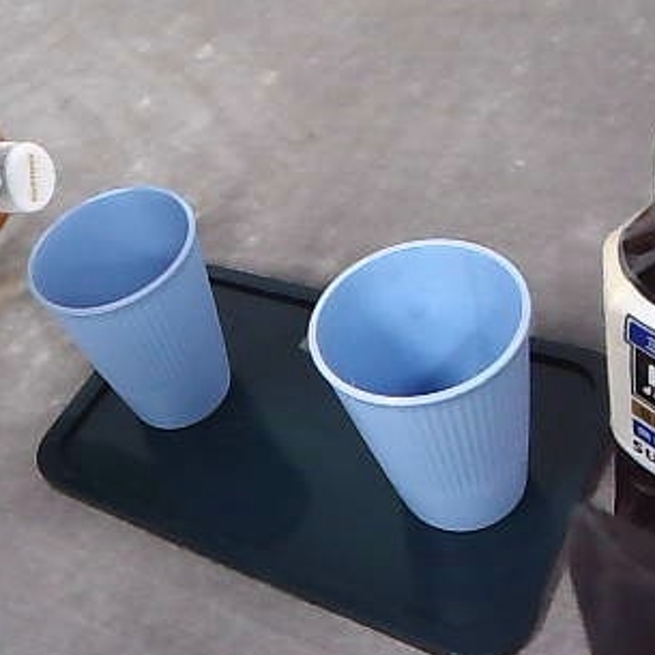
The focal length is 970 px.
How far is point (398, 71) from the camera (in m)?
0.654
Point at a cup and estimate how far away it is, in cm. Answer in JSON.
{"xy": [421, 329], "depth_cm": 41.3}
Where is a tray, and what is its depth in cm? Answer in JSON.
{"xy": [273, 490], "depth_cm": 45.6}
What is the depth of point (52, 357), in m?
0.567
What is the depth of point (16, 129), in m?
0.752
